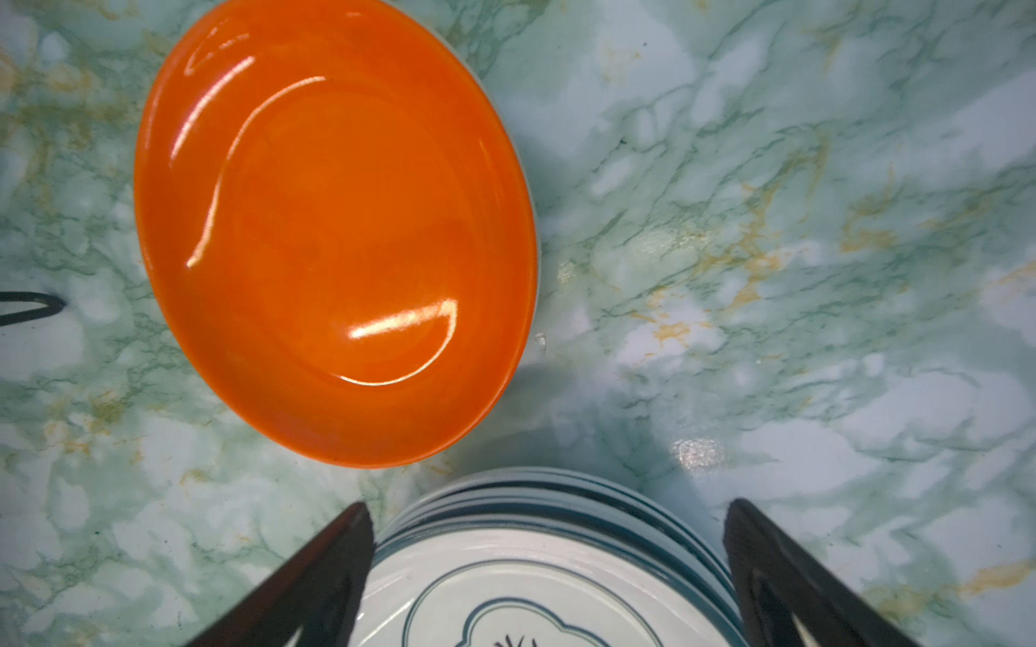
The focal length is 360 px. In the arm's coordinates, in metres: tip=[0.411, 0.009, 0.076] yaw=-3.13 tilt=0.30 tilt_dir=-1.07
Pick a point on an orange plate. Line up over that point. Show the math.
Orange plate: at (337, 224)
Where the gripper would land: (564, 408)
Gap right in the picture ~ -0.087 m
Gap up in the picture ~ 0.073 m
Picture right, in the arm's axes = (cos(yaw), sin(yaw)) = (cos(-3.13), sin(-3.13)) = (-1.000, -0.012)
Picture up, in the arm's axes = (-sin(yaw), cos(yaw)) = (0.012, -1.000)
Move = gap right * picture right + gap up * picture up = -0.087 * (-1.000, -0.012) + 0.073 * (0.012, -1.000) = (0.088, -0.072) m
New position = tip + move = (0.411, 0.009) + (0.088, -0.072) = (0.499, -0.063) m
Length of the move = sqrt(0.088**2 + (-0.072)**2) = 0.114 m
Already lined up (within 0.02 m)? 0.114 >= 0.02, so no
